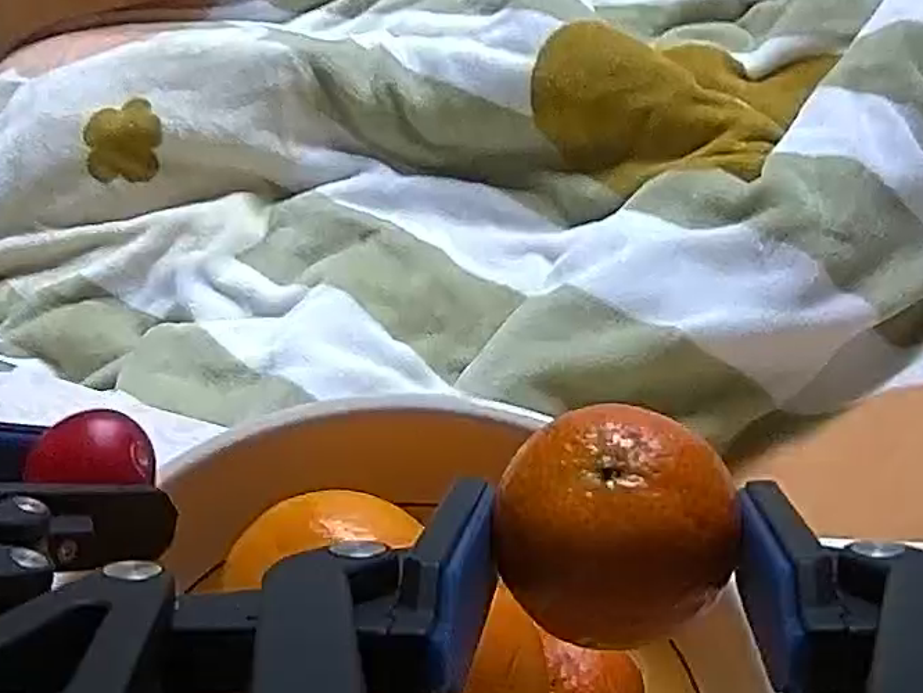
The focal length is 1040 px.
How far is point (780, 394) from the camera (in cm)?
47.4
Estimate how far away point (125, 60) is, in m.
0.689
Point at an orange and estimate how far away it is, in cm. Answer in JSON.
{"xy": [613, 510], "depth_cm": 12.2}
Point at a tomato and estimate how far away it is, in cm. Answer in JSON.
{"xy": [90, 448], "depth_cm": 20.0}
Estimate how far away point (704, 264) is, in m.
0.483
